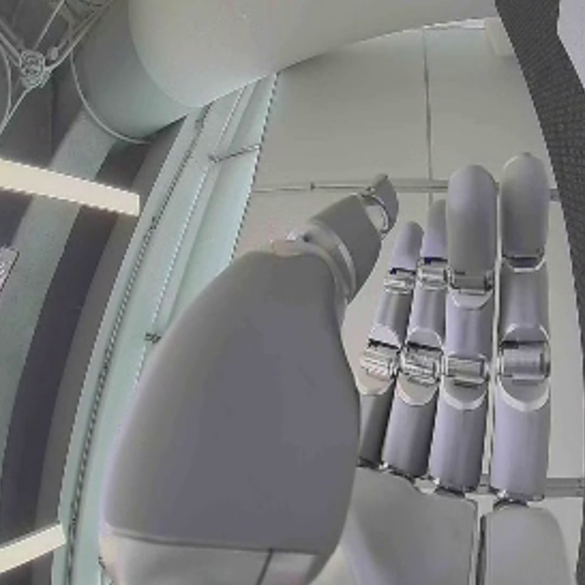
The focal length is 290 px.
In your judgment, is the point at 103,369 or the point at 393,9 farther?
the point at 103,369

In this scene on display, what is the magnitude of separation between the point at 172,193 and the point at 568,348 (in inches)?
86.68

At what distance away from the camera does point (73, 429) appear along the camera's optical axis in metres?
1.346

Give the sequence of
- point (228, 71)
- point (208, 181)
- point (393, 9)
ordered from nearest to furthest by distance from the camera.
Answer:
point (393, 9) < point (228, 71) < point (208, 181)

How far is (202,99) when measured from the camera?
153.0cm

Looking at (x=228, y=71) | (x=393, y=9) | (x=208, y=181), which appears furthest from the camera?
(x=208, y=181)

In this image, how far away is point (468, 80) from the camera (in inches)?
49.88

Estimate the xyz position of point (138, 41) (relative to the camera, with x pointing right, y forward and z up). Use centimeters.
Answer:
(-82.1, 120.7, 102.9)

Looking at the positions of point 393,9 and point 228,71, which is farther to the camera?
point 228,71

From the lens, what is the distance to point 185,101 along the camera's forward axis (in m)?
1.547

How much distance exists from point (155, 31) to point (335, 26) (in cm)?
87.3

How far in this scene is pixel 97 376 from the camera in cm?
148.7

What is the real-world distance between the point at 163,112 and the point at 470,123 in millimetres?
1756

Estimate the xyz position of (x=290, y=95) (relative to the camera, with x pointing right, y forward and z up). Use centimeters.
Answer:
(-3.3, 183.6, 107.7)

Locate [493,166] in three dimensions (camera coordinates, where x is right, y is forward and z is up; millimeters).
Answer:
(888, 1064, 463)

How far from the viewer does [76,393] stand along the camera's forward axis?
4.673 ft

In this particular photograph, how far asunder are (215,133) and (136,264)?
38.26 inches

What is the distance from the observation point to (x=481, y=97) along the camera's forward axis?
120.4 centimetres

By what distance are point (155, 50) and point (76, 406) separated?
1596mm

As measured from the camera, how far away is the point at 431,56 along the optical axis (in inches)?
56.07

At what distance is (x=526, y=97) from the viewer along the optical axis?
1.069m

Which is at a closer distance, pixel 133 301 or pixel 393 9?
pixel 393 9

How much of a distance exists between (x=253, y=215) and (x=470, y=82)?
135.4 centimetres
